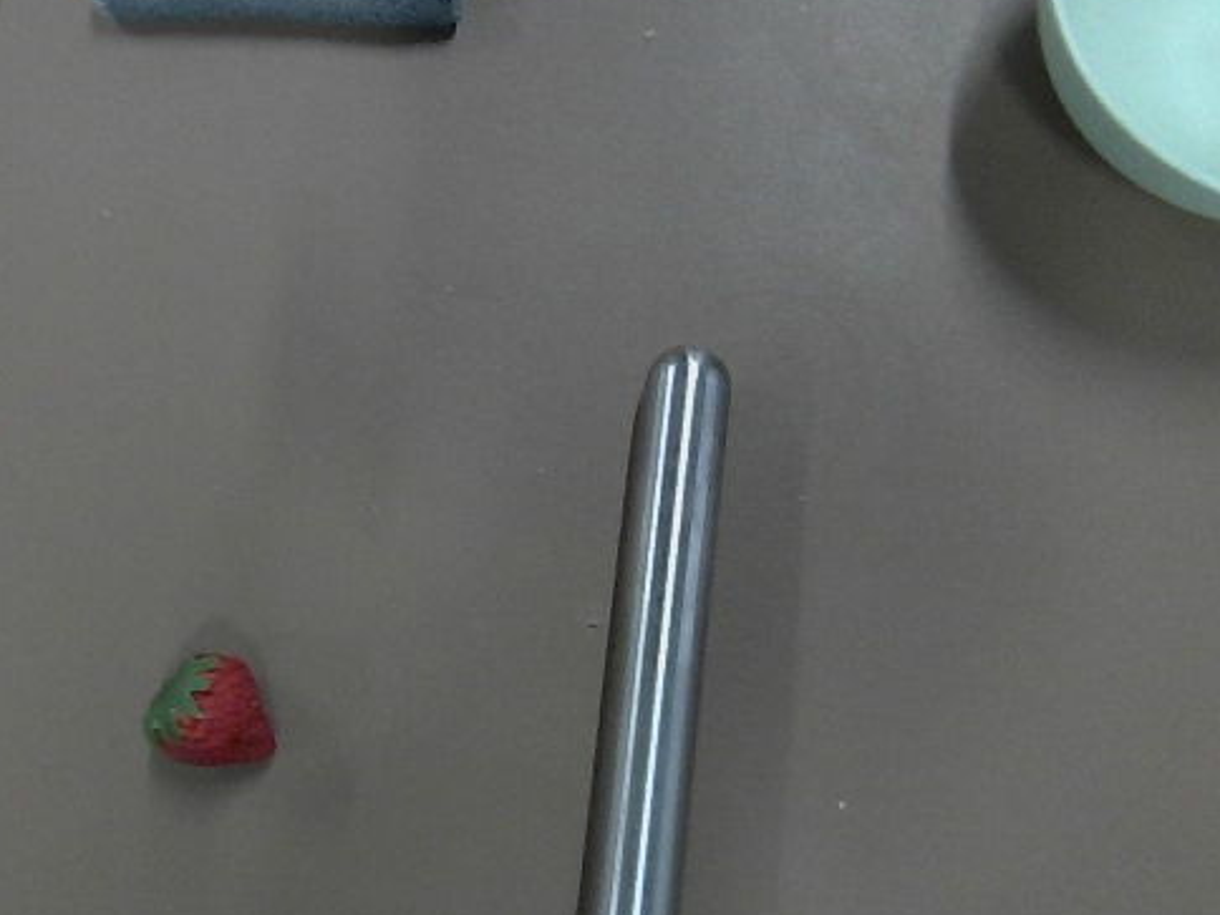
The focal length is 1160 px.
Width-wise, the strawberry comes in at three centimetres.
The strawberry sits thirty-two centimetres from the camera.
